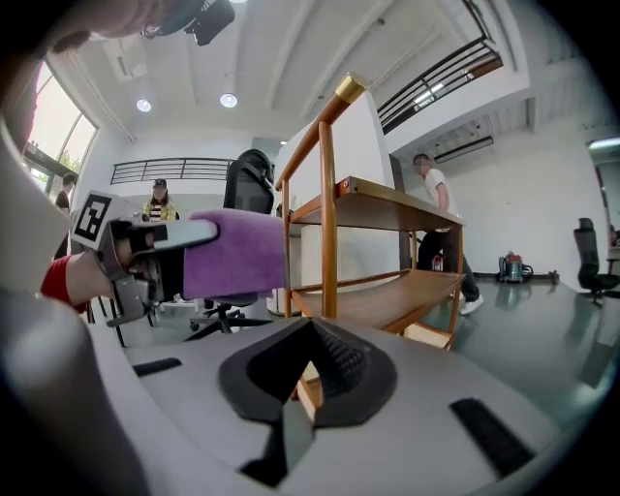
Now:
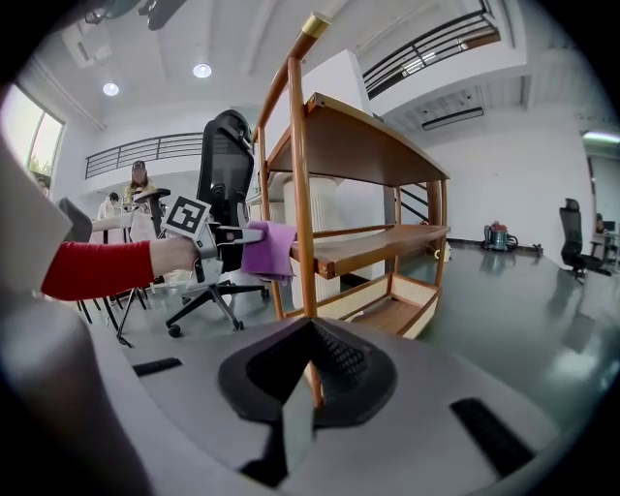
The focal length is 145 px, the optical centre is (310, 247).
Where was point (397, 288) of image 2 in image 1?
[411, 332]
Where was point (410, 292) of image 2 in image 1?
[424, 336]
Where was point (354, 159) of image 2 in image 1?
[374, 218]
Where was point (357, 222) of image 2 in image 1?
[372, 263]
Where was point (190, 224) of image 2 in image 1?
moved
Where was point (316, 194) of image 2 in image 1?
hidden
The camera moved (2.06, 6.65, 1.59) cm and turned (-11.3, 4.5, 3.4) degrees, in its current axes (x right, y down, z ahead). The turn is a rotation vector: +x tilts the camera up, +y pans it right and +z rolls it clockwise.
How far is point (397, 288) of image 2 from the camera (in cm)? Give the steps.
In image 1: (411, 332)
Lens distortion: too large to triangulate
Estimated depth ~ 69.5 cm
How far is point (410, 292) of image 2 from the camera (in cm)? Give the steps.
In image 1: (424, 336)
Lens distortion: too large to triangulate
Estimated depth ~ 62.9 cm
